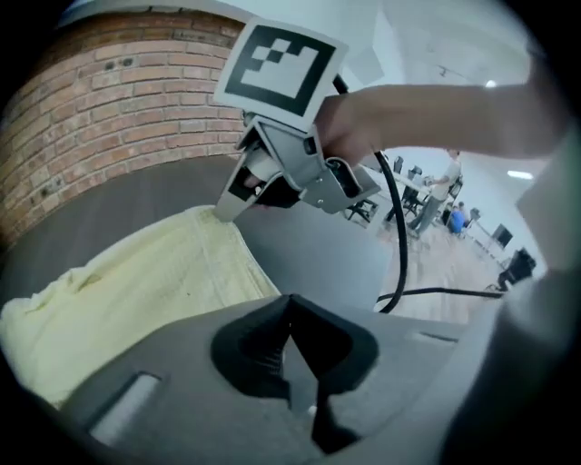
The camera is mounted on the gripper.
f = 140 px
The estimated depth of the spot at pixel (234, 124) from the camera is 57.6 centimetres.
distance from the spot at pixel (280, 145) to the spot at pixel (254, 152) is roughly 2.8 centimetres
Of the spot at pixel (321, 214) and the spot at pixel (280, 145), the one nearer the lens is the spot at pixel (280, 145).
The distance from the camera to the spot at pixel (254, 152) is 9.6 centimetres.
